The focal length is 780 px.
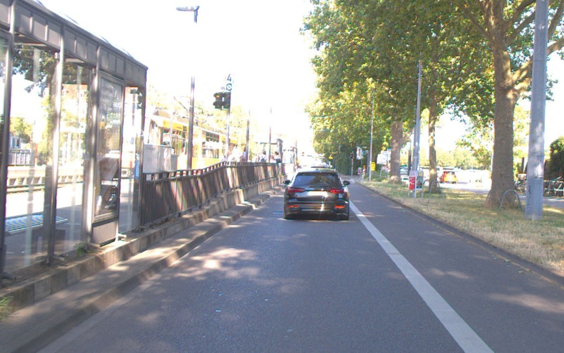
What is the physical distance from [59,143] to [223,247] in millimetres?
5829

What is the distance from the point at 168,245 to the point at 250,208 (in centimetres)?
1306

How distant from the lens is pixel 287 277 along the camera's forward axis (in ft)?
34.2

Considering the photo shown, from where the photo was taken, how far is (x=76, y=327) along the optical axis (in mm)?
7197

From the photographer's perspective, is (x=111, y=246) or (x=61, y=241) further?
(x=111, y=246)

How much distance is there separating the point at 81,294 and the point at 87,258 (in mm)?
1177

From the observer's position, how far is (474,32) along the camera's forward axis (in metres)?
31.3

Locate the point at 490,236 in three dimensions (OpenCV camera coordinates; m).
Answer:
(4.10, 1.14, 15.05)

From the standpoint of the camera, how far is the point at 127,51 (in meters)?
12.4

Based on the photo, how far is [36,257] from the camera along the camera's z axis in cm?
882

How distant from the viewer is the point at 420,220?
2149cm

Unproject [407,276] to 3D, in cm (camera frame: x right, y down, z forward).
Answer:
(170, 129, 1042)

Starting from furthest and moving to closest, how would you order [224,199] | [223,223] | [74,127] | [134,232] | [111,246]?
[224,199]
[223,223]
[134,232]
[111,246]
[74,127]

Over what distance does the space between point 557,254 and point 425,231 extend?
5914 mm

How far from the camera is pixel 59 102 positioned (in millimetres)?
8569

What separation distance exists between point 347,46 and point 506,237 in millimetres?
28006

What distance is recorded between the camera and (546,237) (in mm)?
15230

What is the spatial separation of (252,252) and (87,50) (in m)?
5.22

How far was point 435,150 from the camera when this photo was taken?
4300 centimetres

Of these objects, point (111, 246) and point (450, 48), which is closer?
point (111, 246)

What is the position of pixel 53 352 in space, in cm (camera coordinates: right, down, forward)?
(-177, 130, 619)

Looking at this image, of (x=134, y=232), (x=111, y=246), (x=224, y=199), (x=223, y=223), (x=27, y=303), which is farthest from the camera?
(x=224, y=199)
